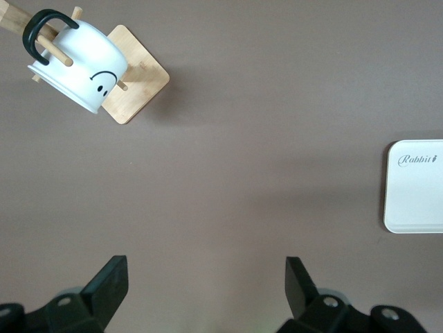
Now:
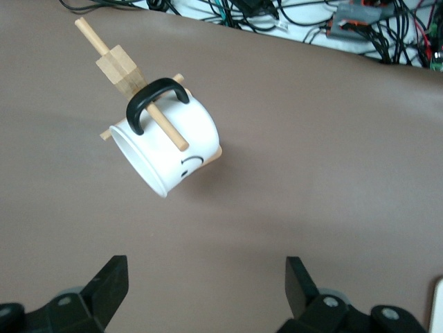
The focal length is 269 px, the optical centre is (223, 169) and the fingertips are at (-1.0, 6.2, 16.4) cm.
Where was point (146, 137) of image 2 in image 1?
[51, 65]
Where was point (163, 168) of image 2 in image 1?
[76, 88]
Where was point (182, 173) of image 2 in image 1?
[97, 89]
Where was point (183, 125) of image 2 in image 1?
[79, 48]
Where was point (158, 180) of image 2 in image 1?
[81, 100]
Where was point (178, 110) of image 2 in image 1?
[73, 36]
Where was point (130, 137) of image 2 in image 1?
[40, 69]
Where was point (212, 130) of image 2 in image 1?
[108, 47]
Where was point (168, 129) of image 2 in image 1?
[54, 51]
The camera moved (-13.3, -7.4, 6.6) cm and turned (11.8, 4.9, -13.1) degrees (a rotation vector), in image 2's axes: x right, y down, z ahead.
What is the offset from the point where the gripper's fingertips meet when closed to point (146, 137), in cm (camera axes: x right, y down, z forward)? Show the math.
Same point in image 1: (51, 65)
Lens distortion: small
Corrected for the turn = (51, 65) rotated by (-11.8, -4.9, 13.1) degrees = (53, 83)
Parallax in x = 53 - 146 = -93 px
Pixels from centre = 53 - 223 = -170 px
Depth = (focal length × move right - pixels from centre × move ahead) / parallax = (269 × (-13.3) - (-170) × 6.6) / (-93) = (-3577.7 - (-1122)) / (-93) = -2455.7 / (-93) = 26.4 cm
Right of the camera = (x - centre x) × depth / focal length = (146 - 223) × 26.4 / 269 = -7.6 cm
Down from the camera = (y - centre y) × depth / focal length = (137 - 169) × 26.4 / 269 = -3.1 cm
From the fingertips = (right, down, depth) - fingertips = (-7.6, -3.1, 26.4) - (-1.0, 6.2, 16.4) = (-6.6, -9.3, 10.0) cm
Would closing now pinch that exact spot? no
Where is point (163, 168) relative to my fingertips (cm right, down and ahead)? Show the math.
Same point in image 1: (76, 88)
Lens distortion: small
Corrected for the turn = (76, 88) rotated by (-11.8, -4.9, 13.1) degrees = (70, 110)
Parallax in x = 70 - 163 = -93 px
Pixels from centre = 70 - 223 = -153 px
Depth = (focal length × move right - pixels from centre × move ahead) / parallax = (269 × (-13.3) - (-153) × 6.6) / (-93) = (-3577.7 - (-1009.8)) / (-93) = -2567.9 / (-93) = 27.6 cm
Right of the camera = (x - centre x) × depth / focal length = (163 - 223) × 27.6 / 269 = -6.2 cm
Down from the camera = (y - centre y) × depth / focal length = (168 - 169) × 27.6 / 269 = -0.1 cm
From the fingertips = (right, down, depth) - fingertips = (-6.2, -0.1, 27.6) - (-1.0, 6.2, 16.4) = (-5.2, -6.3, 11.2) cm
Would closing now pinch that exact spot? no
